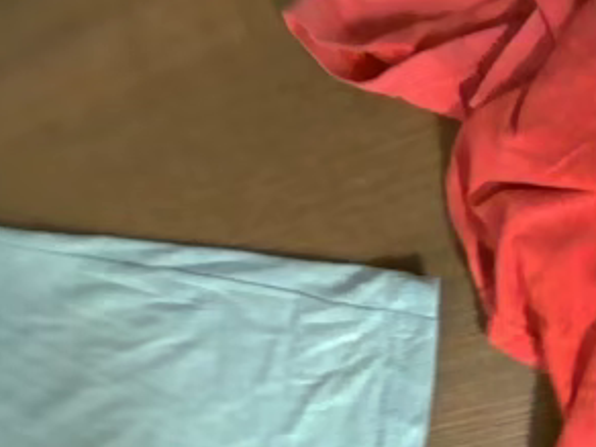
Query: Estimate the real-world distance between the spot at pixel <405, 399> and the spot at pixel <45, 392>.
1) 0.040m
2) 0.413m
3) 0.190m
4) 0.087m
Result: 3)
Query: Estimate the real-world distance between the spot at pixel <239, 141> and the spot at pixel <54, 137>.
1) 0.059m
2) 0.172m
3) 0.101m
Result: 3)
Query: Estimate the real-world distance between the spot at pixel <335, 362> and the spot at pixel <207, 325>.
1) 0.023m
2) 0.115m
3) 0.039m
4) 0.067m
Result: 4)
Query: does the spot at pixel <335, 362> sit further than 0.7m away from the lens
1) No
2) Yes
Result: 1)
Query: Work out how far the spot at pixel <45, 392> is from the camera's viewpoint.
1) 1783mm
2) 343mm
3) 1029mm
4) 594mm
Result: 2)
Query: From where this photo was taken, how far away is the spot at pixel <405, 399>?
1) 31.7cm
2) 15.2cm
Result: 1)
